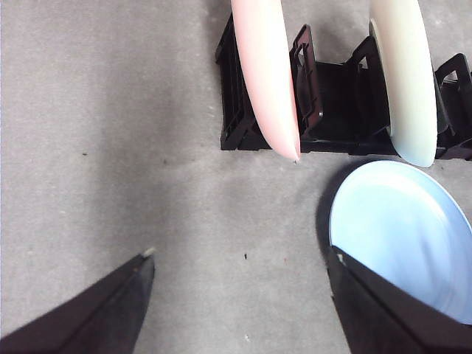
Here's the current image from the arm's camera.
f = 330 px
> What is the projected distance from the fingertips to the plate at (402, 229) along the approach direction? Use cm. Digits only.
24
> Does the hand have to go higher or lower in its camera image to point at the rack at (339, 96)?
up
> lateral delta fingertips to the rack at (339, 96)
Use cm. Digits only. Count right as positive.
12
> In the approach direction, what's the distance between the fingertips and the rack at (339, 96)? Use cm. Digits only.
32
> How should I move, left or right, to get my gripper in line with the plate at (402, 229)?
right
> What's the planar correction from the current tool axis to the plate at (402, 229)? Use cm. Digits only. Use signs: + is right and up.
(19, -12)
